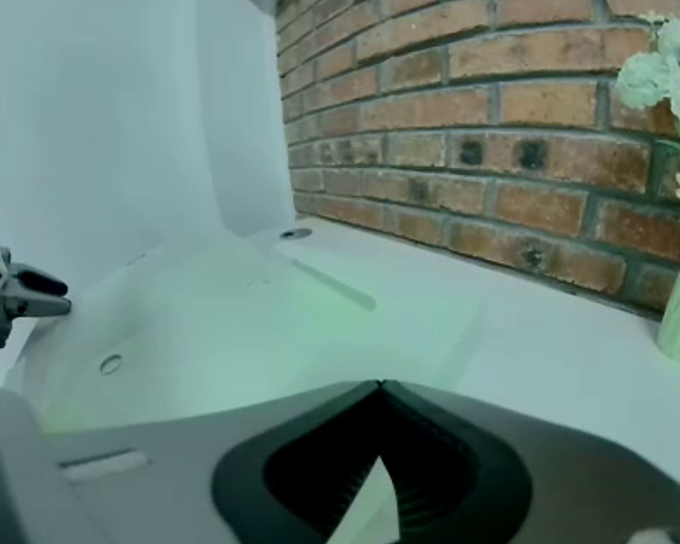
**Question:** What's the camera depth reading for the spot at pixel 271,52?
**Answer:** Depth: 20.8 inches.

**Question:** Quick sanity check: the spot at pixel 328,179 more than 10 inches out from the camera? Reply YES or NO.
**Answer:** YES

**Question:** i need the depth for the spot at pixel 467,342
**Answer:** It's about 8.4 inches away.

